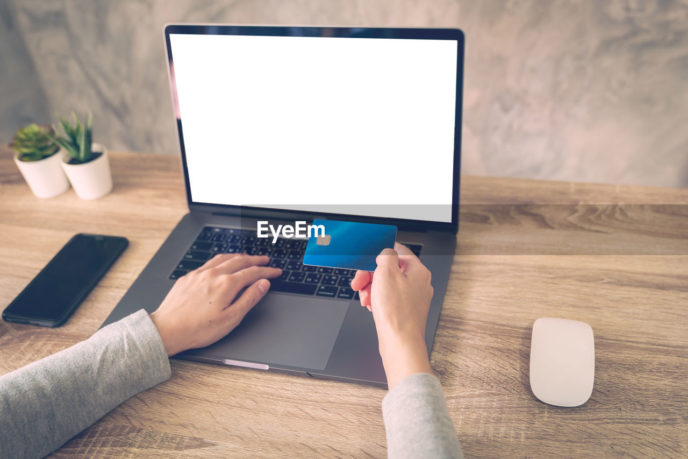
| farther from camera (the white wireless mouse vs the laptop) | the laptop |
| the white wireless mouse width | 5.8 cm |
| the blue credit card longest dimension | 9.3 cm |
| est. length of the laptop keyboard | 25.4 cm |
